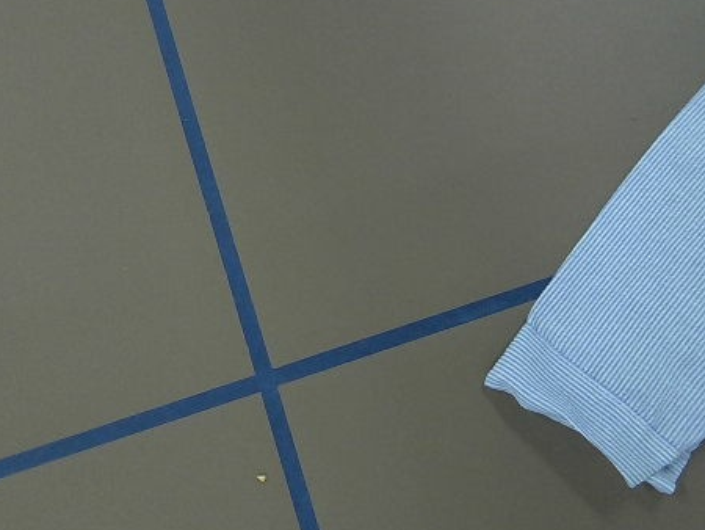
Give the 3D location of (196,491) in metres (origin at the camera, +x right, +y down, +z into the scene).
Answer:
(-0.086, 0.124, 0.409)

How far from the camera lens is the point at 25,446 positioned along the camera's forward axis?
1.359ft

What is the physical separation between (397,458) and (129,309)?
17.4 cm

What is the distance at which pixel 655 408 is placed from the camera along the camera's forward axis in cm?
40.0

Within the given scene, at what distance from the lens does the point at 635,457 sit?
39.3 centimetres

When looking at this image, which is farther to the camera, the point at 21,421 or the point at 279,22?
the point at 279,22

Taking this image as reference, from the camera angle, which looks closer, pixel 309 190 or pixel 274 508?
pixel 274 508

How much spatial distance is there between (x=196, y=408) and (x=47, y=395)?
8.4cm

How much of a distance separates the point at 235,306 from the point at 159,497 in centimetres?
11.2

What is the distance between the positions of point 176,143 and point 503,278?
0.211 m

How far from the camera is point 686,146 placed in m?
0.430

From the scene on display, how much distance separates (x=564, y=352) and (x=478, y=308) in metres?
0.054

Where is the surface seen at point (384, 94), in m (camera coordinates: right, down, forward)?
(0.020, -0.104, 0.441)

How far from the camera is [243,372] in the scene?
16.46 inches

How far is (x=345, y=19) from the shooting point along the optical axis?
1.471 feet

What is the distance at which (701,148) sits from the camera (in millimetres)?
430

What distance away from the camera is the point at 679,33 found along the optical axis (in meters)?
0.444

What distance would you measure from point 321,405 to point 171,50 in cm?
23.3

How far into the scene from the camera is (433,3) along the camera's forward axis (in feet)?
1.474

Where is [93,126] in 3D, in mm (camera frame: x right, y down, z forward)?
(-157, -84, 441)

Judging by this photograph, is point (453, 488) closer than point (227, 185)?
Yes
